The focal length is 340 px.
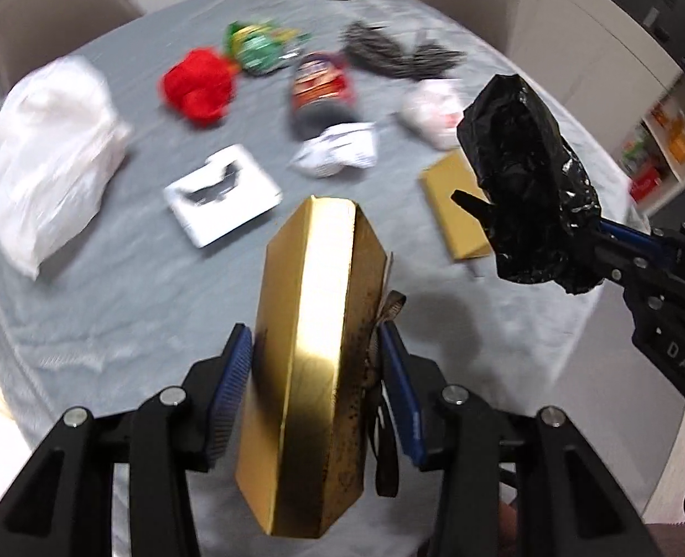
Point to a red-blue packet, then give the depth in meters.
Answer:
[321,88], 0.283 meters

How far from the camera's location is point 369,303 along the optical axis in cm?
10.9

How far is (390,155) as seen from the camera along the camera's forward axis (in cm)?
34.1

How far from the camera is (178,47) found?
35.8 cm

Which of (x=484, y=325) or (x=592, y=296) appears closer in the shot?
(x=484, y=325)

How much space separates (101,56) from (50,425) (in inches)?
19.92

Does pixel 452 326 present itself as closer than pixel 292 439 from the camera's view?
No

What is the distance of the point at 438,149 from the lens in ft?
1.173

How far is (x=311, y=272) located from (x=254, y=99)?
0.330 meters

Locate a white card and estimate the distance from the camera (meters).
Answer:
[222,196], 0.263 meters

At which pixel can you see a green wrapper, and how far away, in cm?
(258,44), 30.8 cm

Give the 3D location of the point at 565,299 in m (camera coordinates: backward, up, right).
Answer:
(-0.320, -0.029, 0.250)

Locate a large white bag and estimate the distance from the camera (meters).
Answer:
(47, 154), 0.167 meters

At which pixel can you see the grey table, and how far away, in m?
(119, 309), 0.237 m

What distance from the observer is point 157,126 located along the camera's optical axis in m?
0.305

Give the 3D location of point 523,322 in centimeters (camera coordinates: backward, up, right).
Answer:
(-30.0, -4.6, 18.0)

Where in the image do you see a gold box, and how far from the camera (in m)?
(313, 359), 0.087 m

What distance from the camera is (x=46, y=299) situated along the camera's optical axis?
222mm

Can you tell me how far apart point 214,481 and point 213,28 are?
0.569 m

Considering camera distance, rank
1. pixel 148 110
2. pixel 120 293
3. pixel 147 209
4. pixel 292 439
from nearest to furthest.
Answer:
1. pixel 292 439
2. pixel 120 293
3. pixel 147 209
4. pixel 148 110

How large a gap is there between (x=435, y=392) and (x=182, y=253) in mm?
249

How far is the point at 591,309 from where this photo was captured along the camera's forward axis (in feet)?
1.062

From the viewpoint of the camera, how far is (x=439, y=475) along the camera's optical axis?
0.783 ft
